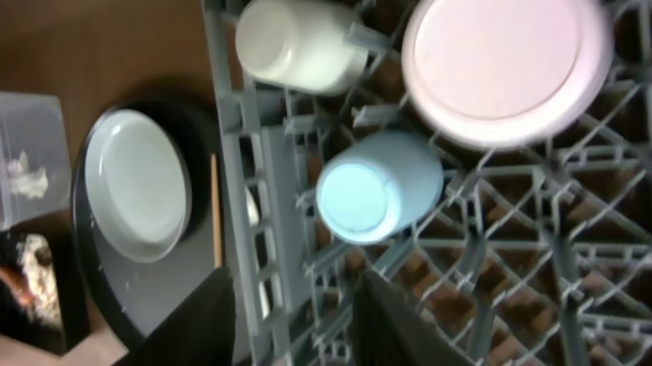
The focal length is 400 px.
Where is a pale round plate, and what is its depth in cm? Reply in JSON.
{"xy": [136, 168], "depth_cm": 51.3}
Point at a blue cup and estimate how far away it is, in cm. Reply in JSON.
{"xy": [380, 181], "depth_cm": 23.9}
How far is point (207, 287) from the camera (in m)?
0.081
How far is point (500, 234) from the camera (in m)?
0.300
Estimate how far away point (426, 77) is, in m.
0.235
